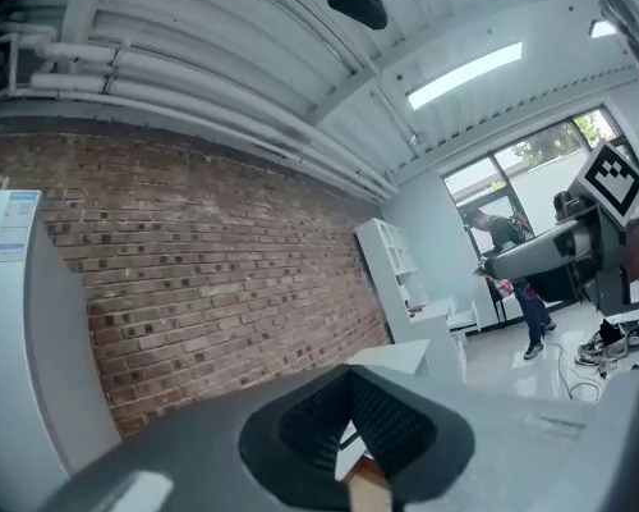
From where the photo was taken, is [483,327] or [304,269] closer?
[304,269]

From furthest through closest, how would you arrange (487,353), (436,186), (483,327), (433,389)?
(436,186)
(483,327)
(487,353)
(433,389)

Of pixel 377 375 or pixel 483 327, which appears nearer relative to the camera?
pixel 377 375

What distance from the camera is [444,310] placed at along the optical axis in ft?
5.399

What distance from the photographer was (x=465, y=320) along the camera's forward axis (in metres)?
1.374

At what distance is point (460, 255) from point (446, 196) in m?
0.929

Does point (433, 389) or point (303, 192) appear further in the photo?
point (303, 192)

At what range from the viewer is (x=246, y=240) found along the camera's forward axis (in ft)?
3.851

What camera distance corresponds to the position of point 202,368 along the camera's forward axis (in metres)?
0.733

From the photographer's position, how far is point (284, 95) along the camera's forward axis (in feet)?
4.548

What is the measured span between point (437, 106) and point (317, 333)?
274.3cm

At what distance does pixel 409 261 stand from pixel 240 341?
2.170 metres

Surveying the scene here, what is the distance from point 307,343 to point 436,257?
234.4 centimetres

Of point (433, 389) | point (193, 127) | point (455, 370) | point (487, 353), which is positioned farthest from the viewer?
point (487, 353)

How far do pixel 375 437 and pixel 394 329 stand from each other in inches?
77.68

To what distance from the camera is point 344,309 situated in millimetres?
1554

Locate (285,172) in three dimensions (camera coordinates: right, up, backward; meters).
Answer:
(-0.322, 0.772, -1.724)

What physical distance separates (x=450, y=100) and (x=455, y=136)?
2.780ft

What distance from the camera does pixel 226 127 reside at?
44.55 inches

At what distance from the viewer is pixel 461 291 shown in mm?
2286

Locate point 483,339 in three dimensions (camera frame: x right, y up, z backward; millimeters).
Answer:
(2165, -1115, -1888)

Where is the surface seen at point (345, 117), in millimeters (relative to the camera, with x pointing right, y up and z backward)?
(233, 1430, -1745)

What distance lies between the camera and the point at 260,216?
1321mm
